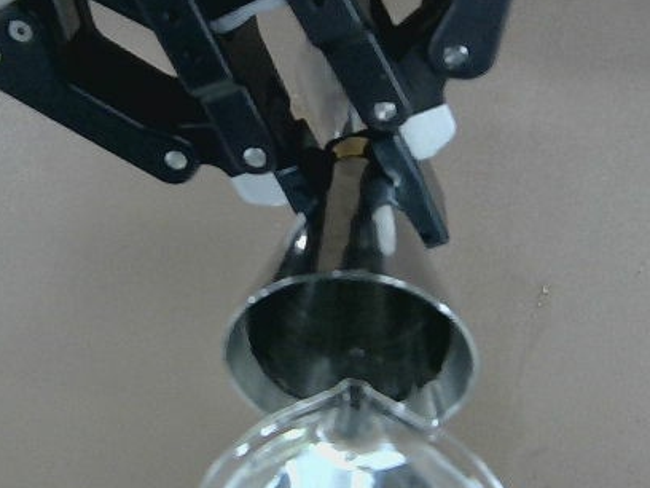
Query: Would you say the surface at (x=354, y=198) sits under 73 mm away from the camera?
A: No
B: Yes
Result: A
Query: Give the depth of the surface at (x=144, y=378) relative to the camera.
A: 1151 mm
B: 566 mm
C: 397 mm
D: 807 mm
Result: C
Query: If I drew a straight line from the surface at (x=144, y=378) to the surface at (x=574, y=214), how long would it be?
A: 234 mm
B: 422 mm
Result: A
